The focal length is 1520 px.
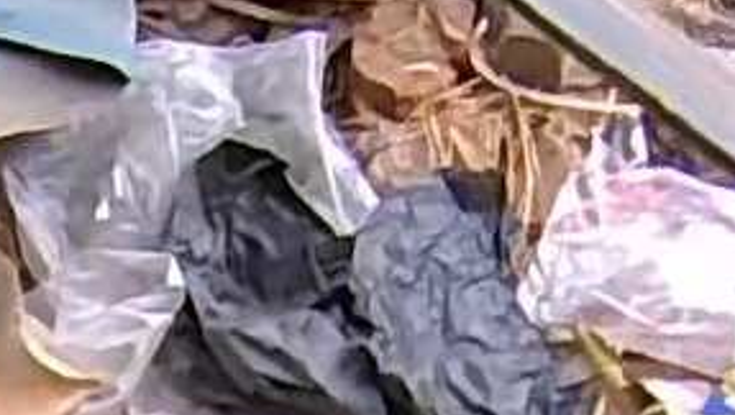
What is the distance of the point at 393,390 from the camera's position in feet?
2.76

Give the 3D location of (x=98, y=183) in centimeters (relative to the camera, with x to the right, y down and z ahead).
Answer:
(-17.7, -1.6, 100.5)

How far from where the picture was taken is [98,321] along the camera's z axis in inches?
35.54

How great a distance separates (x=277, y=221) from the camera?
0.99 m

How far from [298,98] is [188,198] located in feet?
0.41

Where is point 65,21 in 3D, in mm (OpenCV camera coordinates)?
(-195, -119, 995)

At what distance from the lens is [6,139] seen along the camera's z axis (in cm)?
99.2

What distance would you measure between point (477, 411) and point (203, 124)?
26.9 cm

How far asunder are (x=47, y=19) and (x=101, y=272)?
7.17 inches

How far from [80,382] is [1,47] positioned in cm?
24.0

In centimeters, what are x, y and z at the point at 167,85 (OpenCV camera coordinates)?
(-13.2, -8.0, 101.5)

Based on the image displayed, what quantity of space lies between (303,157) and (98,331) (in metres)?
0.23

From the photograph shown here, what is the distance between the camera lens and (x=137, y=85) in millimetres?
1011

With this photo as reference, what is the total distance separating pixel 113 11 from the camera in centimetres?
101.5

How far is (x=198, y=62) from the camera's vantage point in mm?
1027

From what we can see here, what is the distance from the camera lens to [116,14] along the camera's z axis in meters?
1.01

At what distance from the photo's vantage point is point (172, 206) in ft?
3.24

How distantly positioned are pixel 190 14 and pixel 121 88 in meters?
0.16
